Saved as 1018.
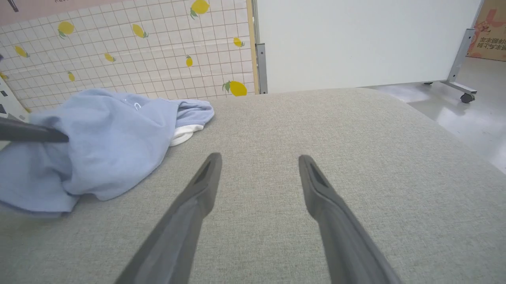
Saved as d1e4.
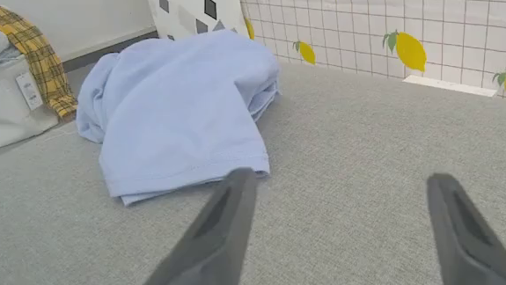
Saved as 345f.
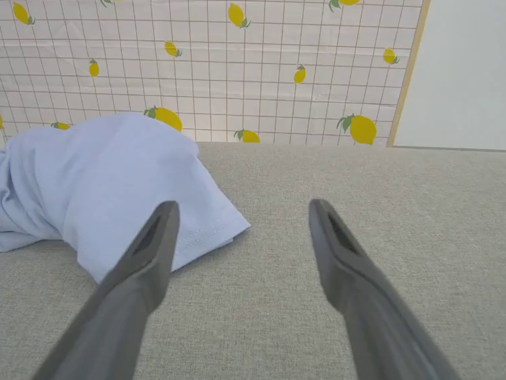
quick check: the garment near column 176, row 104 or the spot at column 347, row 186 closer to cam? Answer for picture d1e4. That's the spot at column 347, row 186.
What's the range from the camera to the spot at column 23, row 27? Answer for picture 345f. About 86.3 cm from the camera.
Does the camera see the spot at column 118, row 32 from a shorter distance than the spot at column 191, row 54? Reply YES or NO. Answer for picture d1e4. NO
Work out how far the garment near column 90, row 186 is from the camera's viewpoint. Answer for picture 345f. Close to 25.8 cm.
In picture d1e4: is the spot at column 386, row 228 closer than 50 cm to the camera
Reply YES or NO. YES
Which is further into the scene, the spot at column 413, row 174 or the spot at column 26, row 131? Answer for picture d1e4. The spot at column 26, row 131 is deeper.
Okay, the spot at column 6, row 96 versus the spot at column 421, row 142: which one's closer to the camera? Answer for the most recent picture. Pretty sure it's the spot at column 6, row 96.
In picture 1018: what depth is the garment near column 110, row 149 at It's about 23.0 cm away.
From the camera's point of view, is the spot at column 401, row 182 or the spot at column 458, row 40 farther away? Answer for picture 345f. I think the spot at column 458, row 40.
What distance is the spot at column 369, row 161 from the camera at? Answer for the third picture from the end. Somewhere near 25.7 cm.
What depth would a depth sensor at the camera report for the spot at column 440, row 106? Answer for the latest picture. Somewhere near 115.3 cm.
